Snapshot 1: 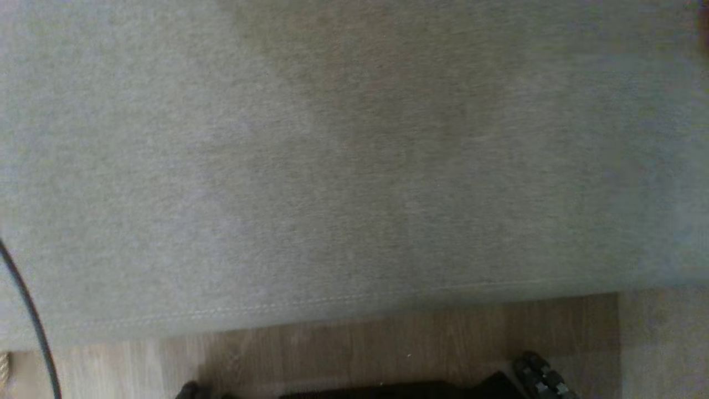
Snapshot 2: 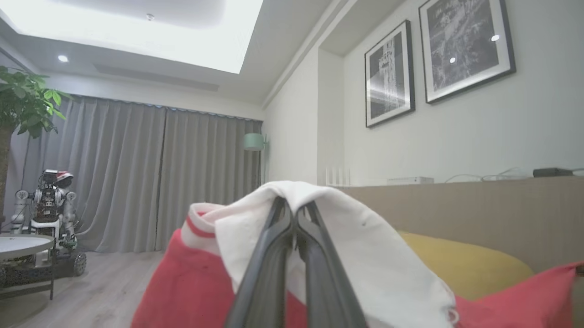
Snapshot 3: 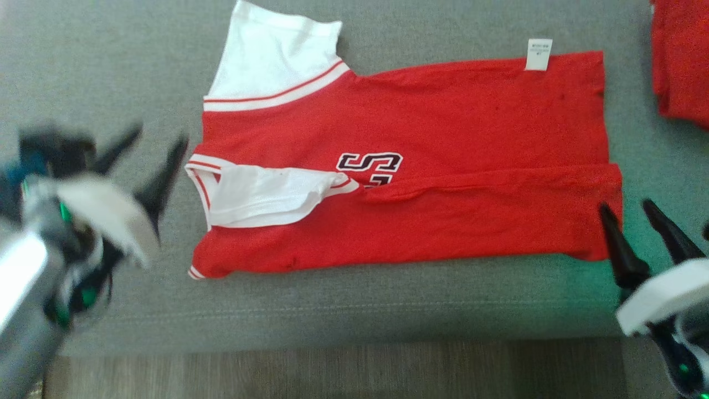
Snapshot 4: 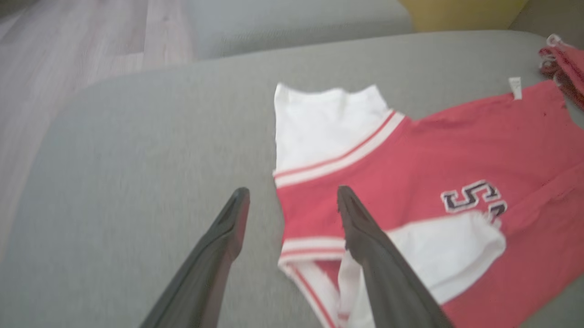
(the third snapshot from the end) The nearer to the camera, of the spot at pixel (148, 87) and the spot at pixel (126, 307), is the spot at pixel (126, 307).
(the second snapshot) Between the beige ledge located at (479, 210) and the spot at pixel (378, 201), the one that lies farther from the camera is the spot at pixel (378, 201).
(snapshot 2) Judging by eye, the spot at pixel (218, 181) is 3.32 meters from the camera.
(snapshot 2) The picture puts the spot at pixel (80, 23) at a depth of 1.98 meters.
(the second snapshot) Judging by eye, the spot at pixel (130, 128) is 2.99 meters from the camera.
